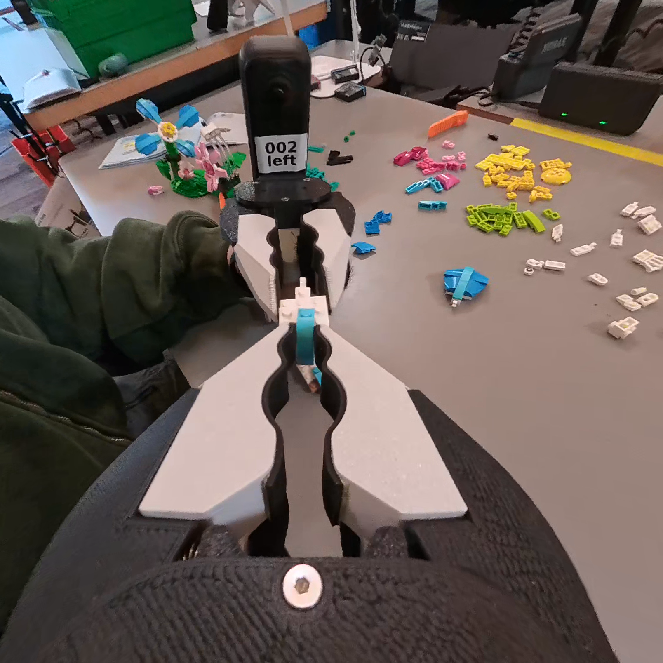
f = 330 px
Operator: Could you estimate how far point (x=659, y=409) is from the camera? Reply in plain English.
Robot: I'd say 10.1 inches.
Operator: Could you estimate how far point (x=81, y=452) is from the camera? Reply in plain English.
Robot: I'd say 9.6 inches.
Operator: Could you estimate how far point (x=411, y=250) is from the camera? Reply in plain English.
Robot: I'd say 15.4 inches.
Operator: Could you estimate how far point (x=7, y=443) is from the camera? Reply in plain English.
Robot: I'd say 7.7 inches.
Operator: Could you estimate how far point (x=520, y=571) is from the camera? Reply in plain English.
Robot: I'd say 2.2 inches.
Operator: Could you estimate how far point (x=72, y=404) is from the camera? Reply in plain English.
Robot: I'd say 11.1 inches.
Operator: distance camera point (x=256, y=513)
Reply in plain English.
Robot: Around 2.7 inches.
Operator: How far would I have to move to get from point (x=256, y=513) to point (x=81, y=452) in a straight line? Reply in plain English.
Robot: Straight line: 10.2 inches.
